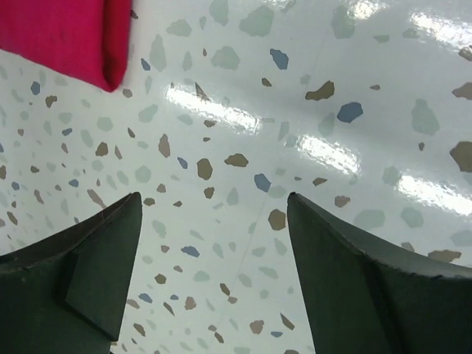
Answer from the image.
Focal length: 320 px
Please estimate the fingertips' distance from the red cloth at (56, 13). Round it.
0.21 metres
